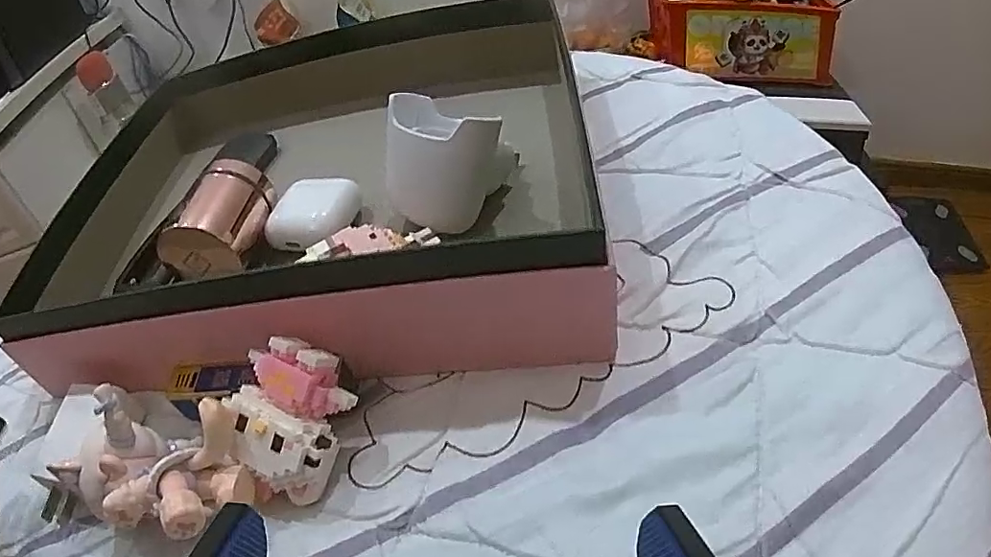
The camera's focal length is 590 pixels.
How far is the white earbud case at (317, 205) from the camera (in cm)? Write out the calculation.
Physical size ≈ 5.0 cm
Endpoints: (266, 234), (357, 184)
Size in pixels = sqrt((357 - 266)^2 + (234 - 184)^2) = 104 px
Depth = focal length * physical size / size in pixels = 590 * 5.0 / 104 = 28.4 cm
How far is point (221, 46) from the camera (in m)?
1.128
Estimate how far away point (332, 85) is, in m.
0.363
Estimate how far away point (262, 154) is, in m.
0.338
